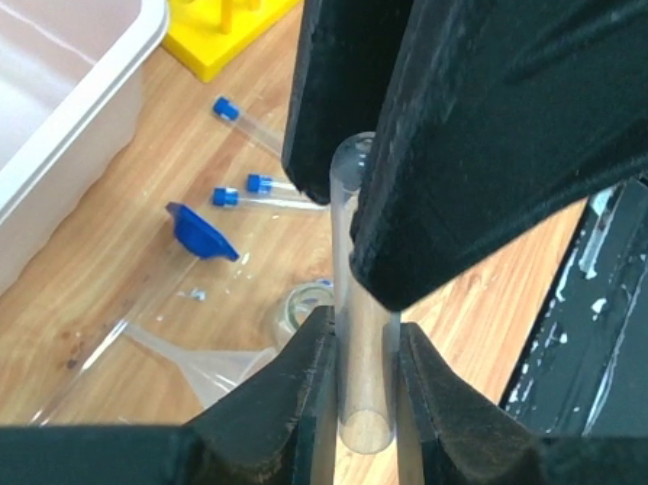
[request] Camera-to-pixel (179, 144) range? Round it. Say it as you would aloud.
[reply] Forty-six centimetres.
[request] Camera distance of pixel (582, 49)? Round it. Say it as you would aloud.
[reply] Six centimetres.
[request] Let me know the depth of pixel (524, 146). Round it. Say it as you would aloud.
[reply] Seven centimetres.
